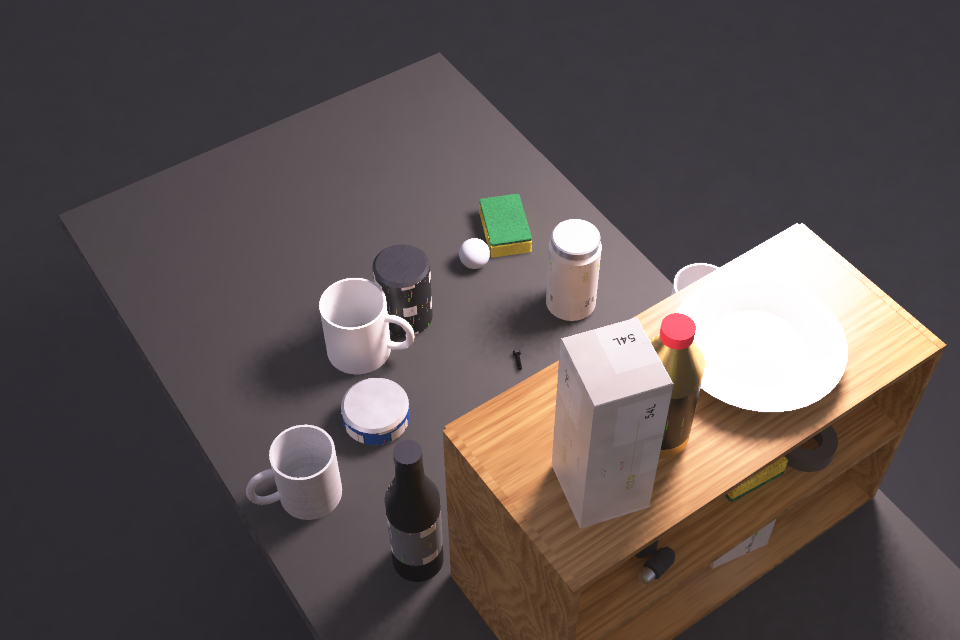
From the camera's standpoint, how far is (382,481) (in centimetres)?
150.2

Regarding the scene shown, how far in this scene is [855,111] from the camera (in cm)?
297.4

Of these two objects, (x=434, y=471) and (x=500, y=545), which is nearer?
(x=500, y=545)

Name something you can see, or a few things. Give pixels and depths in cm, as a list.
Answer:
- plug [657, 565]: 123.4 cm

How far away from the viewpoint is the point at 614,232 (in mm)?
1759

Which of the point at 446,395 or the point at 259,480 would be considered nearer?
the point at 259,480

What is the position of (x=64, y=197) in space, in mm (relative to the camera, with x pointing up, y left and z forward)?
(281, 954, 2811)

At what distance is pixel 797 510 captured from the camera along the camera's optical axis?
57.58 inches

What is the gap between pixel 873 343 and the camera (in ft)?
4.096

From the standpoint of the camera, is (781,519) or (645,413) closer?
(645,413)

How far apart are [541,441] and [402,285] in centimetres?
44.3

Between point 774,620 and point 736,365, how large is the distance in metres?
0.342

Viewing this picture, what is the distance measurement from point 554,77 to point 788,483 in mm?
1918

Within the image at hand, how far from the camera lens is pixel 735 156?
287.9 centimetres

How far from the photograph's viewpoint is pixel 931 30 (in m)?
3.166

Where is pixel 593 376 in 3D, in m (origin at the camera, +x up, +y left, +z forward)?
(-0.045, -0.091, 0.984)

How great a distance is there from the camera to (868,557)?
1.433 m

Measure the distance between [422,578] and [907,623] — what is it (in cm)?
55.1
